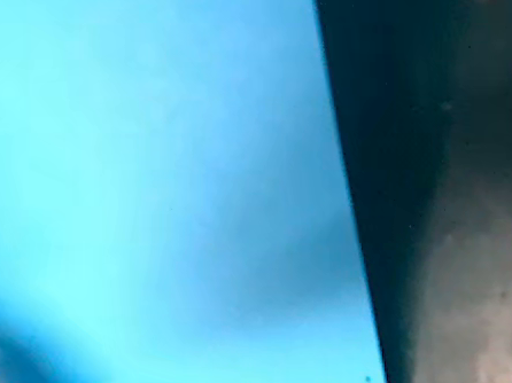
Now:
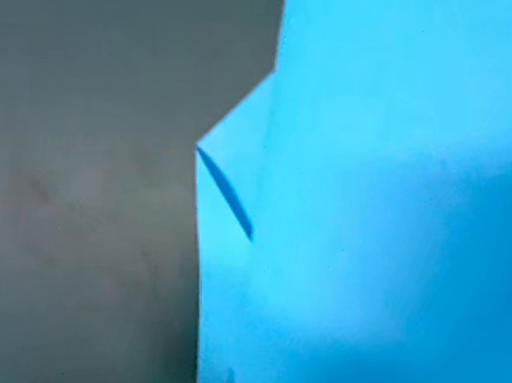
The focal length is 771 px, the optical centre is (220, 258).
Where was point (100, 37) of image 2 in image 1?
out of view
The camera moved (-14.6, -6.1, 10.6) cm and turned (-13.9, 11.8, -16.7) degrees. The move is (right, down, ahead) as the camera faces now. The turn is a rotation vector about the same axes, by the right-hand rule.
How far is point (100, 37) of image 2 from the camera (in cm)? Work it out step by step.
Same point in image 1: out of view, so can't triangulate
Depth ≈ 14.8 cm
